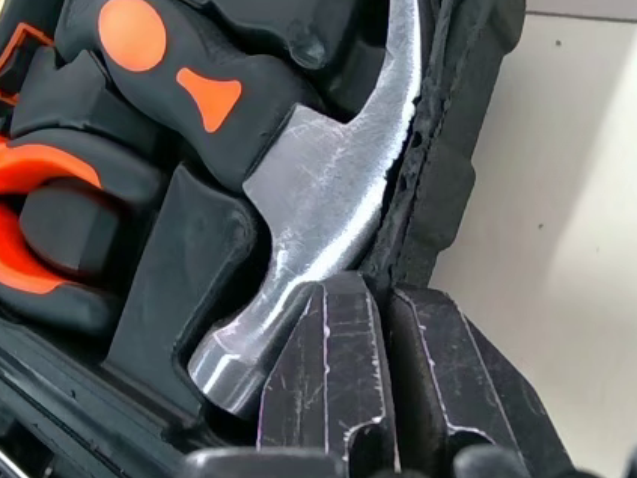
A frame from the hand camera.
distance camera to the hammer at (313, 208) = 113 mm.
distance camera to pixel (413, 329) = 81 mm.
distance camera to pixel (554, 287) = 120 mm.
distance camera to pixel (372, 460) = 61 mm.
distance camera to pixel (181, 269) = 139 mm.
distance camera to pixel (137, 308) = 143 mm.
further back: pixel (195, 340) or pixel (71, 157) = Pixel (71, 157).
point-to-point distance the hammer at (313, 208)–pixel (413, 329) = 39 mm.
